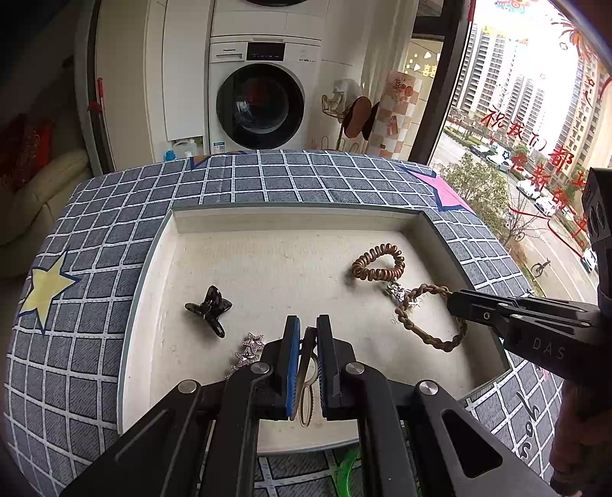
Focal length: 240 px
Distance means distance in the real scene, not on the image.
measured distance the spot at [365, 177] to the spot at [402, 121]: 0.76 m
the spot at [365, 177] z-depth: 0.38 m
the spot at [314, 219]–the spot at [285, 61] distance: 1.21 m
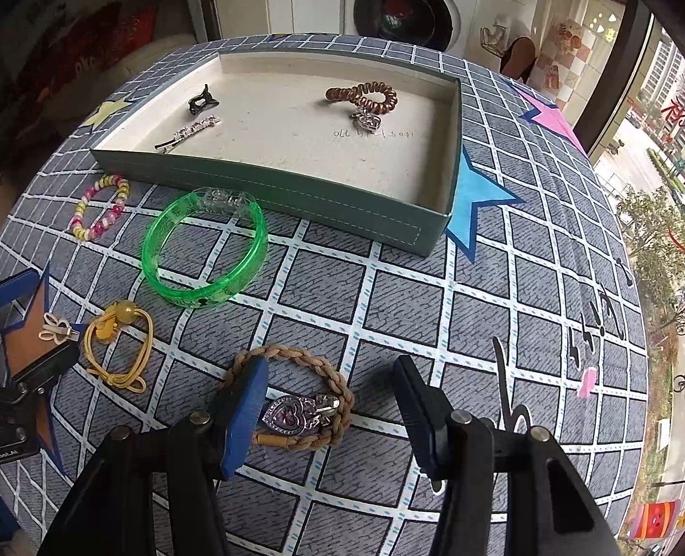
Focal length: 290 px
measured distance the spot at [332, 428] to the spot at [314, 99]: 0.26 m
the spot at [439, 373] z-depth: 0.12 m
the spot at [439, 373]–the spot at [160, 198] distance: 0.21 m
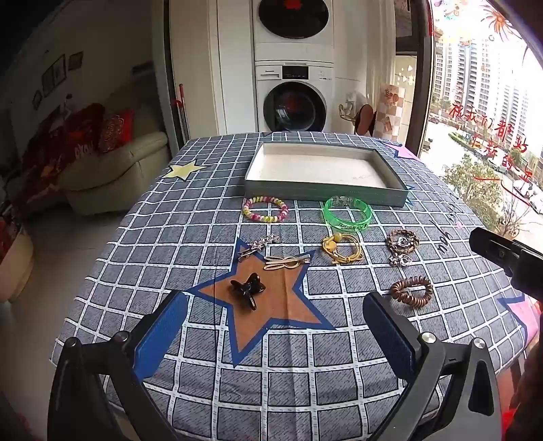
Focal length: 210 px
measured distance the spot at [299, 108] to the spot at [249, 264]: 1.43 m
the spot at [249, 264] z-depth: 0.25 m
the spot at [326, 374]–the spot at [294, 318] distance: 0.07 m
